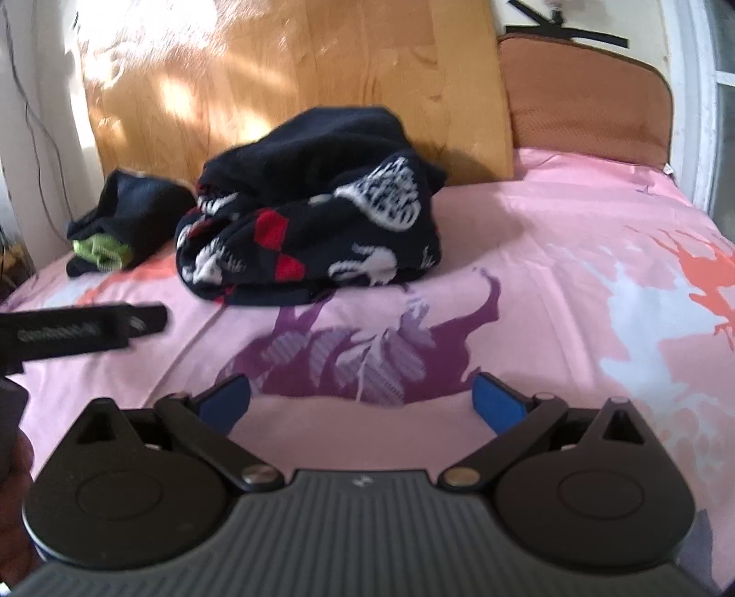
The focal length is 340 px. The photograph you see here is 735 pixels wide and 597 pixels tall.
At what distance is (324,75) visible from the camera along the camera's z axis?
16.21 inches

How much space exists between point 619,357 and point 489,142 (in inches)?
14.85

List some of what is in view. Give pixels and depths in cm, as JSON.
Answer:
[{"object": "dark patterned garment", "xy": [317, 216], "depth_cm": 24.2}, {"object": "green cuff", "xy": [107, 251], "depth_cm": 35.5}, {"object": "pink bedsheet", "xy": [574, 257], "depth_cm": 26.0}]

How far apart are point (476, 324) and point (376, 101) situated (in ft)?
1.235

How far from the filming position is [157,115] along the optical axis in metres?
0.455

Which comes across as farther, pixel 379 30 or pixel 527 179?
pixel 527 179

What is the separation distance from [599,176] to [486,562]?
1.857ft

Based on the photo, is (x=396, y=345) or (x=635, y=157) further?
(x=635, y=157)

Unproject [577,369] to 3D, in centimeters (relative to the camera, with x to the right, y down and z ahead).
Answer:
(12.2, 3.7, 16.4)

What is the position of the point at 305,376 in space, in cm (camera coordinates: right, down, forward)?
(-3.3, 4.1, 19.1)

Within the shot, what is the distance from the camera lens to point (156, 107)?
447 mm

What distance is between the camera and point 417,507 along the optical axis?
5.0cm

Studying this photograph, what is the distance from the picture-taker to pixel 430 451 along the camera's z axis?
0.144 m

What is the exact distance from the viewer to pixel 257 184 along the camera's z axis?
271mm

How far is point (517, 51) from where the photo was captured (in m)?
0.348

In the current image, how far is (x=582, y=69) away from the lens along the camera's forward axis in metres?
0.339

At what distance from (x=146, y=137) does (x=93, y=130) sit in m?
0.159

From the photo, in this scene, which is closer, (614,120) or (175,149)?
(614,120)
